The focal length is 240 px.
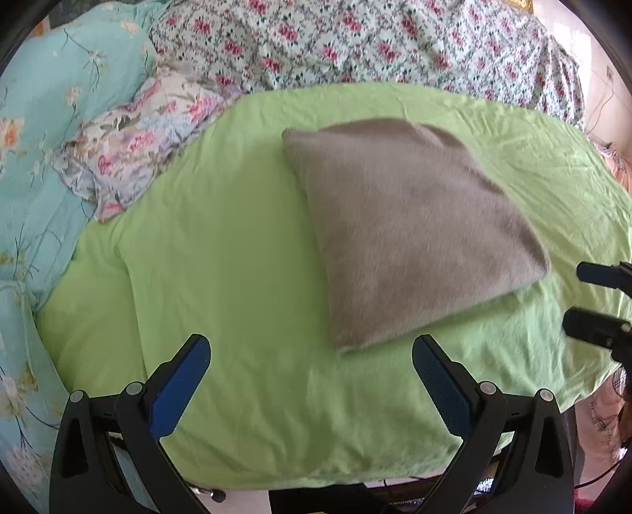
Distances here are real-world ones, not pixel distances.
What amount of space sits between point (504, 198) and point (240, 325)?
0.30 metres

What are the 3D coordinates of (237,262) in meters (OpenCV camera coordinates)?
(-0.079, -0.003, 0.256)

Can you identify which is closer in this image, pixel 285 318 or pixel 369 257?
pixel 369 257

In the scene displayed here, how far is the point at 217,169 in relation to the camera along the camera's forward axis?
1.219 feet

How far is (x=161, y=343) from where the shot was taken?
205mm

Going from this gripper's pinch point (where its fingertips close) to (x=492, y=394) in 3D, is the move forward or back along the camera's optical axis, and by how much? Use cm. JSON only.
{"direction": "back", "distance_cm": 7.3}

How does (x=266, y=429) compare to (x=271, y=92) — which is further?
(x=271, y=92)

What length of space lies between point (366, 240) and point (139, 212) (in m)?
0.39

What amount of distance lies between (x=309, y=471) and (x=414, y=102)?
0.64m

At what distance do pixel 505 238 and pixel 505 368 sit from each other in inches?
4.80

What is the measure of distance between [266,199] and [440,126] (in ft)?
1.23

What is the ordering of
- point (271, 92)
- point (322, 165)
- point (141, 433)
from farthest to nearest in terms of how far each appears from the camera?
point (271, 92), point (322, 165), point (141, 433)

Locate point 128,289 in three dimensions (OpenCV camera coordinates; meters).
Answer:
(-0.231, 0.031, 0.246)

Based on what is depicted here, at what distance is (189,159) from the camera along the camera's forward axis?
407 millimetres

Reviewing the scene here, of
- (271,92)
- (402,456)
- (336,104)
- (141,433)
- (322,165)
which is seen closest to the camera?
(141,433)

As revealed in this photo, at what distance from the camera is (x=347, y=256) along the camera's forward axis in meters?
0.18

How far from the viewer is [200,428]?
0.16 m

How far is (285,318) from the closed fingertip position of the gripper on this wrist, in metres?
0.08

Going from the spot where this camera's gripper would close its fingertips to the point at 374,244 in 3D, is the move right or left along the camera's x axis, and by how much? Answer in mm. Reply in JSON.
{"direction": "right", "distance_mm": 48}

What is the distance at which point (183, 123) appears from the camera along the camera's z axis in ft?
1.37

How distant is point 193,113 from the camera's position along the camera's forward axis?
427mm

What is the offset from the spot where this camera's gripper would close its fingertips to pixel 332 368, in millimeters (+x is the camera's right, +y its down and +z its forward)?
(17, 45, 46)

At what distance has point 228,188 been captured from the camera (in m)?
0.34

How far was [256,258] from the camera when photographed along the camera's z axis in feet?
0.84

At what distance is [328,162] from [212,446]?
293mm

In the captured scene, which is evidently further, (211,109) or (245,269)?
(211,109)

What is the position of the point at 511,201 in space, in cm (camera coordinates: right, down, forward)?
(22.2, -7.1, 19.4)
